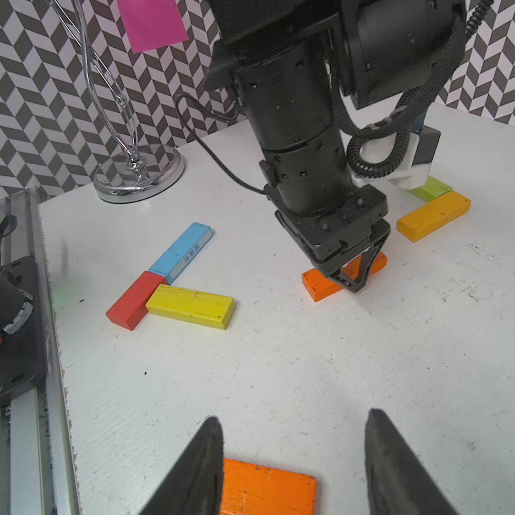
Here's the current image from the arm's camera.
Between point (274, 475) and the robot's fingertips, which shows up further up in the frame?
the robot's fingertips

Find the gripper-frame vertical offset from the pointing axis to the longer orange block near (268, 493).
down: 129 mm

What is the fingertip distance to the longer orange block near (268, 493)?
138 mm

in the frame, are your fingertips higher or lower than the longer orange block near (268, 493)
higher

